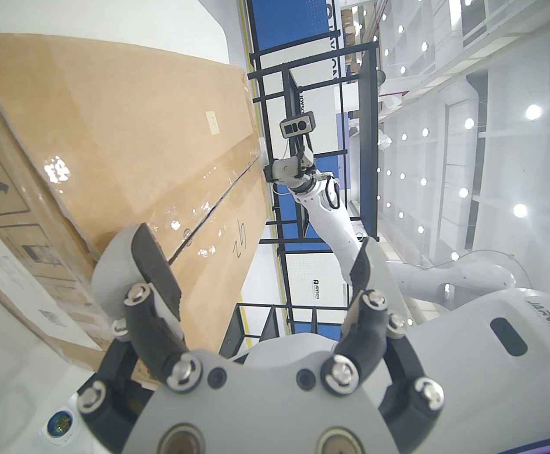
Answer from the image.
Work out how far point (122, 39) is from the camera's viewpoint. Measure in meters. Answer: 0.269
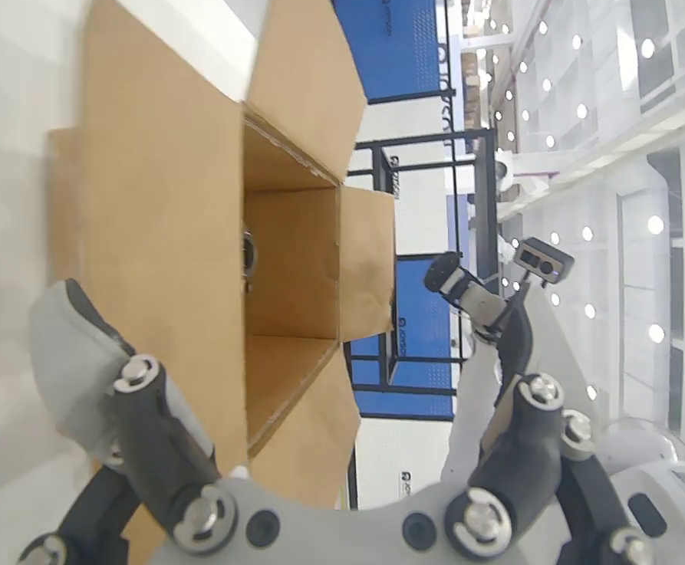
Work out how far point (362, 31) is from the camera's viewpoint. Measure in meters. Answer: 3.267
